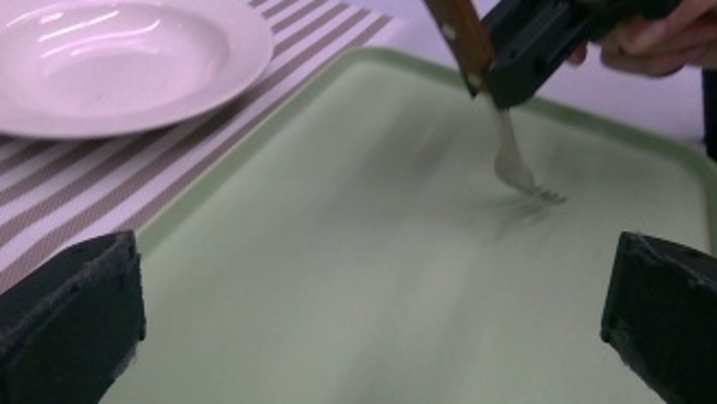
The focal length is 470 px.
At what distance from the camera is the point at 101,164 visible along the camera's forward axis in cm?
26.2

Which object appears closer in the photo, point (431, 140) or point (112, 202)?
point (112, 202)

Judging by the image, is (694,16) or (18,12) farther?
(18,12)

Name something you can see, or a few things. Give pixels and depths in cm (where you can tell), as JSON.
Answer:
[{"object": "tray", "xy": [337, 315], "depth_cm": 21.0}, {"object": "fork", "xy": [514, 158]}]

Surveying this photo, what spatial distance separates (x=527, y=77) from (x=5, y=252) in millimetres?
243

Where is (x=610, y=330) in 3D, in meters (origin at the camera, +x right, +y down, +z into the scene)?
(0.047, 0.024, 0.090)

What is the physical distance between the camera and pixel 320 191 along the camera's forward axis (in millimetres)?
266

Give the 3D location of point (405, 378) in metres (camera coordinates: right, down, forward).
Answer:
(0.019, 0.073, 0.193)

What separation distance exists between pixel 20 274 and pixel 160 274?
0.064 m

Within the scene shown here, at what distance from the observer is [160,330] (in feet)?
0.629

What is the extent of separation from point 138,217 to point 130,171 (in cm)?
3.8

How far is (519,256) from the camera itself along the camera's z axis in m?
0.251

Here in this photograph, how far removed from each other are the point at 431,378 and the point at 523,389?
38 mm

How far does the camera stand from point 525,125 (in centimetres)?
34.0

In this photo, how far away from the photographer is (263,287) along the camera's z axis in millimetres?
215

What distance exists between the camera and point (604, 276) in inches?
9.82

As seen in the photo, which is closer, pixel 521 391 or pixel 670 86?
pixel 521 391

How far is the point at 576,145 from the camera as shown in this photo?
332 millimetres
